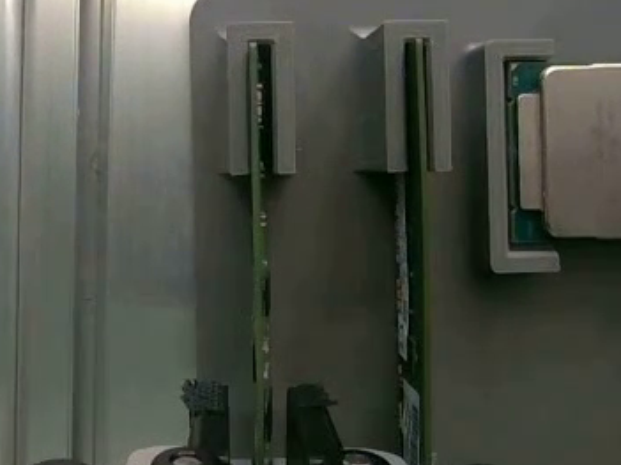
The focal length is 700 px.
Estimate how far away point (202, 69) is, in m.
0.184
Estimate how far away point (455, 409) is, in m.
0.180
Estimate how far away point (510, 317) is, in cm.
18.1
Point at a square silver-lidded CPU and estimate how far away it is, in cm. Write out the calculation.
Position in the image: (616, 119)
Opposite edges: (615, 64), (620, 237)
Apparent span = sqrt((620 - 615)^2 + (237 - 64)^2) = 173 px
Real span ≈ 4.3 cm
Distance from the camera = focal length * real span / apparent span = 700 * 4.3 / 173 = 17.4 cm
